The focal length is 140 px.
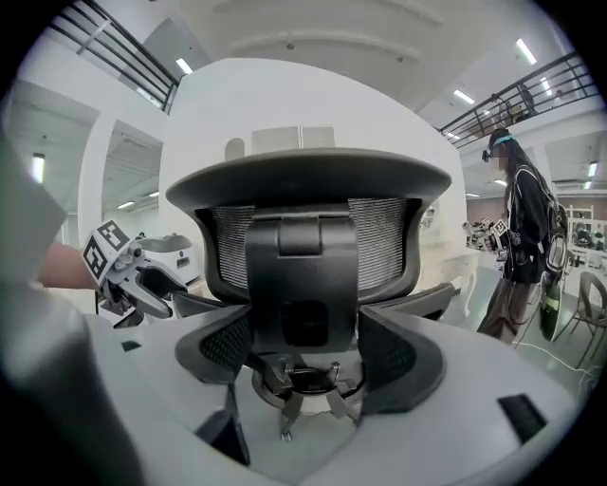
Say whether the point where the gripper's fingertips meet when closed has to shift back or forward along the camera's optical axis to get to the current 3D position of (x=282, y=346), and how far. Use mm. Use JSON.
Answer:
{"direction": "back", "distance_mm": 29}

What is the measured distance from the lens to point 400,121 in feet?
3.629

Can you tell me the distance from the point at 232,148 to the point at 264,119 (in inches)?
17.00

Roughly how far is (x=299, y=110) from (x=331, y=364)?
5.658ft

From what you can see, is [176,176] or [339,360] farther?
[176,176]

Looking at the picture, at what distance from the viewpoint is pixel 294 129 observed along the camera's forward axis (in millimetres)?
1031

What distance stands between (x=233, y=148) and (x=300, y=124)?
2.036 ft

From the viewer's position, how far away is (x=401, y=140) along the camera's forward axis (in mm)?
1133

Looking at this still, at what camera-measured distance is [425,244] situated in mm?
1180

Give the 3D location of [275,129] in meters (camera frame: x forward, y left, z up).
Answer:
(1.022, 0.250, 0.919)

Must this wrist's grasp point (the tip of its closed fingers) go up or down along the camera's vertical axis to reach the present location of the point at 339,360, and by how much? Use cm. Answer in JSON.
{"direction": "down", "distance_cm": 29.3}

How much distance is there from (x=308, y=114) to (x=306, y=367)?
5.560 ft

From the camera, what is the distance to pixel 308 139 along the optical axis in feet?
3.470

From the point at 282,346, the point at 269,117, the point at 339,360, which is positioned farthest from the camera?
the point at 269,117

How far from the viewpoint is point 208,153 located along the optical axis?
1189 millimetres

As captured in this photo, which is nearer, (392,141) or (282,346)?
(282,346)

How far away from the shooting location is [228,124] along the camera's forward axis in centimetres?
114.3

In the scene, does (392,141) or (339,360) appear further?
(392,141)

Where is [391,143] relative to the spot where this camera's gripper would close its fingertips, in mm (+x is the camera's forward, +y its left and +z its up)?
(1030, -857, 992)

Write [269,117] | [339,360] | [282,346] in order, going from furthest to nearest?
[269,117], [339,360], [282,346]

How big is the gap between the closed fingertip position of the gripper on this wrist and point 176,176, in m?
2.005

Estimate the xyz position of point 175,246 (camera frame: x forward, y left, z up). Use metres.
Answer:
(0.937, 1.059, -0.063)

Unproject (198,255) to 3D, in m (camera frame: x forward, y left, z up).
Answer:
(1.291, 1.113, -0.179)

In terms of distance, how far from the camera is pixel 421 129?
1111mm

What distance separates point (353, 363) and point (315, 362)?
119 millimetres

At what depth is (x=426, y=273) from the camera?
2.967ft

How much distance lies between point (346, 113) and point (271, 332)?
1.643 m
